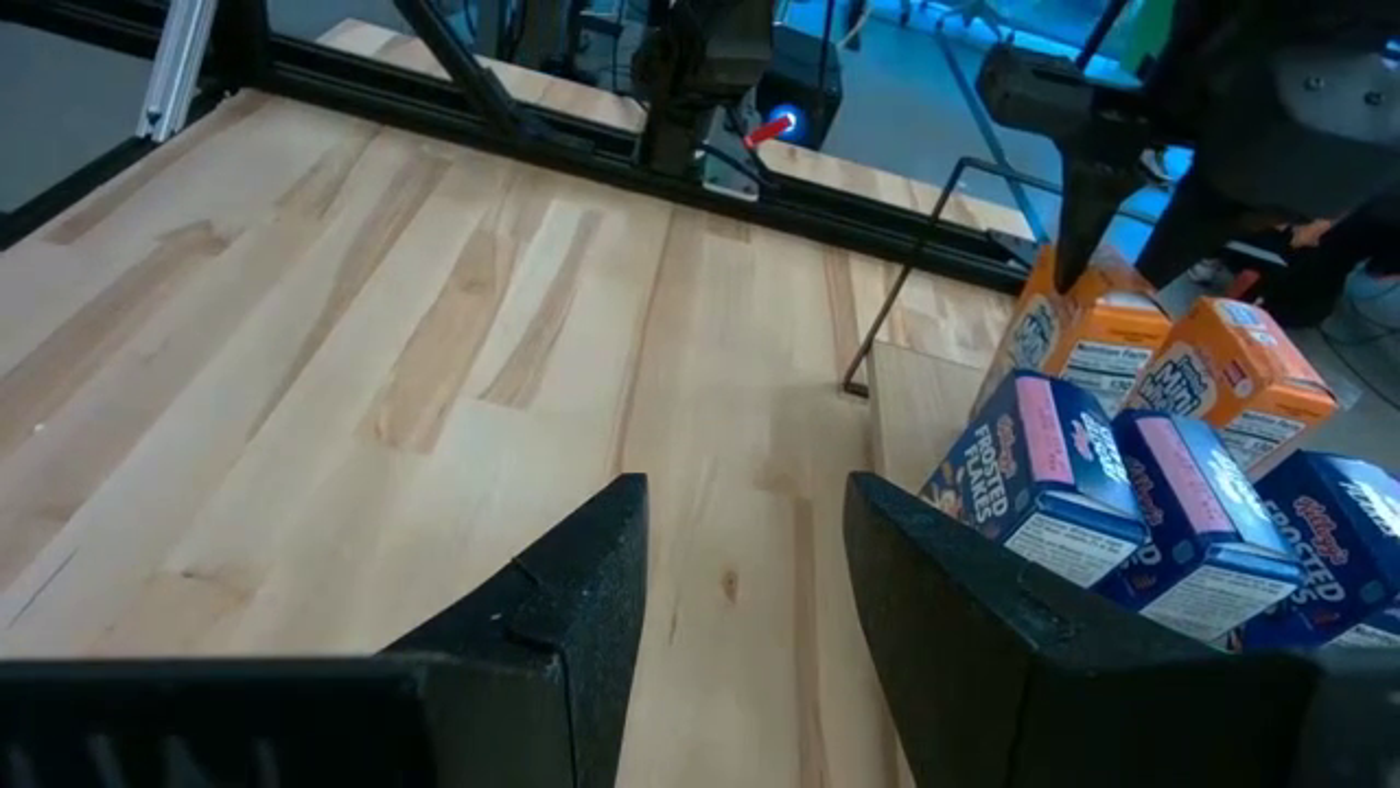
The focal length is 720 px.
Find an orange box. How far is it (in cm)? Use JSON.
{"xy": [1086, 335], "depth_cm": 32.1}
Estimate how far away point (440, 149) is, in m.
0.609
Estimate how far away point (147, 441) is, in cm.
35.0
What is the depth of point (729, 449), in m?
0.442
